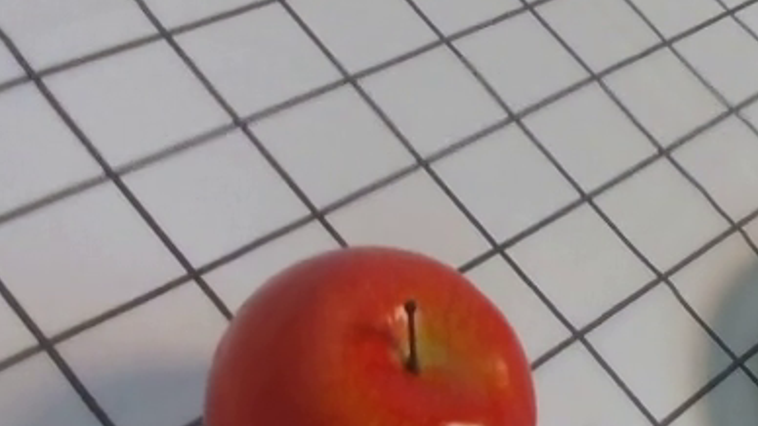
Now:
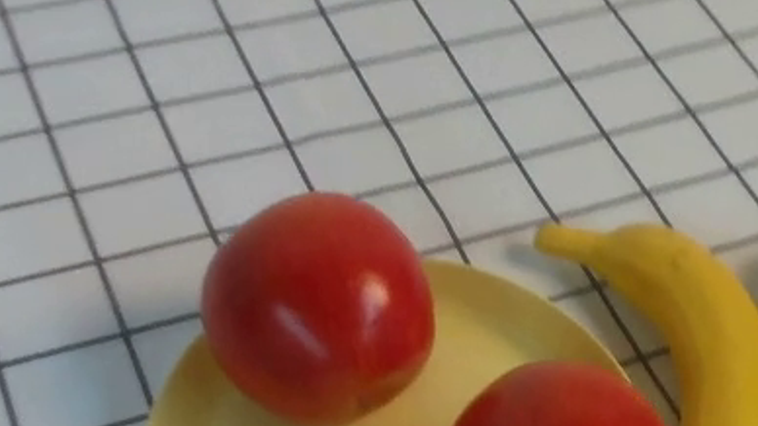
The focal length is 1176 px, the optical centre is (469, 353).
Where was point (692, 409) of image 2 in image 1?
out of view
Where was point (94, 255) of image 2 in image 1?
out of view
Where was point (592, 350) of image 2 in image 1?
out of view
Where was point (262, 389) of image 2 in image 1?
out of view
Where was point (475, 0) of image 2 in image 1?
[0, 128]
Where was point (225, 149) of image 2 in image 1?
out of view
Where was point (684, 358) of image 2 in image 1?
out of view
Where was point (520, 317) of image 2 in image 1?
out of view
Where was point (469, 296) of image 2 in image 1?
out of view
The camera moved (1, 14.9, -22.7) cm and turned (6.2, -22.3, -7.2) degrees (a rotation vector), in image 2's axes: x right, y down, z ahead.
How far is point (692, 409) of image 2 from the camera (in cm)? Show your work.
In image 1: out of view, so can't triangulate
Depth ~ 44.6 cm
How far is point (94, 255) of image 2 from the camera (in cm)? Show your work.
In image 1: out of view, so can't triangulate
Depth ~ 50.1 cm
